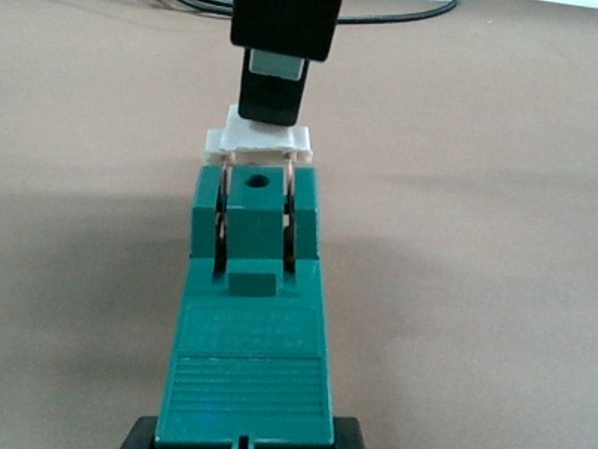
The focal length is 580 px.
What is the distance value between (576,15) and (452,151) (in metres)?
0.334

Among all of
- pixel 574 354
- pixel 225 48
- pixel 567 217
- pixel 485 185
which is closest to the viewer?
pixel 574 354

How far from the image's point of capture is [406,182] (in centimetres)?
29.3

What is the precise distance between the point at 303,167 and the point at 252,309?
0.195ft

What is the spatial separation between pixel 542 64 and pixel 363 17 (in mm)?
155

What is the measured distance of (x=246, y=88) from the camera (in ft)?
0.674

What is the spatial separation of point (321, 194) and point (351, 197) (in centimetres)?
1.4

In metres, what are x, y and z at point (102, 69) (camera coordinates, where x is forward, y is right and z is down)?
(0.397, -0.134, -0.105)

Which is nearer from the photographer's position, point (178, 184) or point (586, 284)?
point (586, 284)

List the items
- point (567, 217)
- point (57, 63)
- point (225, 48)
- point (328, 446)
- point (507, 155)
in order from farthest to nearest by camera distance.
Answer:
1. point (225, 48)
2. point (57, 63)
3. point (507, 155)
4. point (567, 217)
5. point (328, 446)

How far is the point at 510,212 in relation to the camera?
0.275 meters

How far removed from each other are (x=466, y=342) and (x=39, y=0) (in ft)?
1.613

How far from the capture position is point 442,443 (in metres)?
0.170

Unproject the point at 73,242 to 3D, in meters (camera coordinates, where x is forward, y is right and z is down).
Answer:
(0.242, -0.095, 0.008)

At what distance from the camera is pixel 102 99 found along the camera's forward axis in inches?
14.12

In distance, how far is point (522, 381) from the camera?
7.54 inches

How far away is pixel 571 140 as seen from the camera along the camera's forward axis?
34.1 centimetres

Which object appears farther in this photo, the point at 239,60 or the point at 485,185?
the point at 239,60

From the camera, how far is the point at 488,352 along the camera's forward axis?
0.201m

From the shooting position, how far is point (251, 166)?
8.03 inches

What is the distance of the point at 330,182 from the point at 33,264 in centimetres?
14.1

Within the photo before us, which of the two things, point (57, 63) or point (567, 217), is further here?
point (57, 63)

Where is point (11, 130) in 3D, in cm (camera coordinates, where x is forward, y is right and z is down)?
(32.0, -16.0, -5.2)
